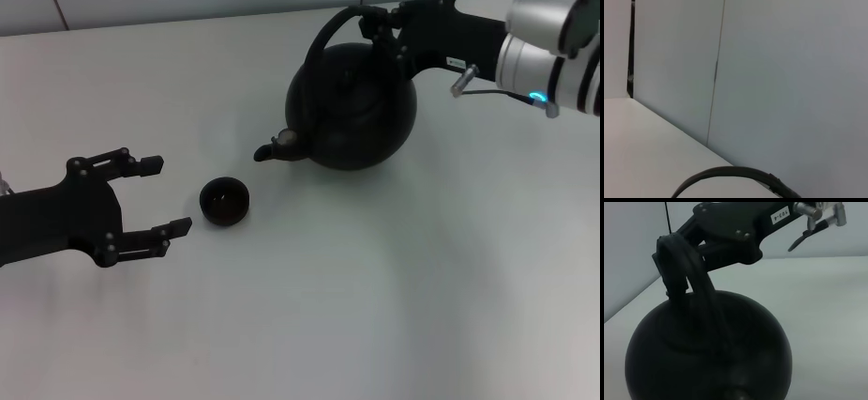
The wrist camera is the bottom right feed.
which is nearer, the spot at pixel (809, 308) or the teapot at (708, 374)
(1) the spot at pixel (809, 308) (2) the teapot at (708, 374)
(2) the teapot at (708, 374)

How do the spot at pixel (808, 208) and the spot at pixel (628, 305) compare, which is closer to the camera?
(1) the spot at pixel (628, 305) (2) the spot at pixel (808, 208)
(2) the spot at pixel (808, 208)

How far away does the spot at pixel (637, 267) sit from the point where this was shot?
(1) 43.4 in (2) 30.5 in
(2) 30.5 in

distance camera the spot at pixel (677, 239)
(1) 29.9 in (2) 2.8 in (3) 13.6 in (4) 6.2 in
(3) 13.6 in

need distance the teapot at (708, 374) to the spot at pixel (809, 308)
(1) 12.6 in (2) 26.0 in (3) 18.1 in (4) 8.8 in
(1) 12.6 in

Less than 20 in from the camera: is that where the spot at pixel (782, 379) is?
(1) Yes (2) No
(1) Yes

Tell me how far into the scene the spot at pixel (679, 371) sits, measured from the camera.
(1) 19.9 in (2) 13.5 in
(2) 13.5 in

Measure the straight-line distance from the spot at pixel (637, 267) to the spot at pixel (628, 305).
(1) 9.7 in (2) 3.0 in (3) 4.5 in (4) 6.6 in
(2) 3.0 in

